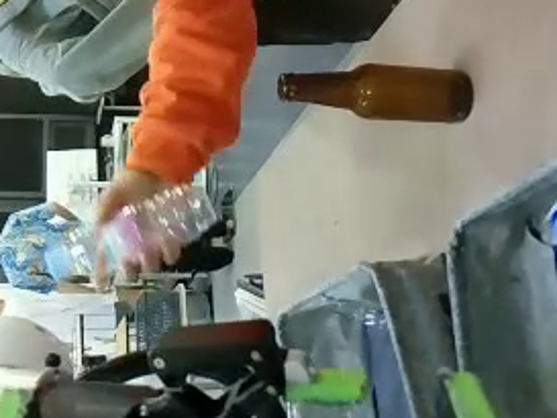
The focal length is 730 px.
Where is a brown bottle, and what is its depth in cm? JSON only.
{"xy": [376, 90], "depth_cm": 67.3}
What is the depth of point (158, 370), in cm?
35.3
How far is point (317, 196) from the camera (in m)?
1.10
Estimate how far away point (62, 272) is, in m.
4.13
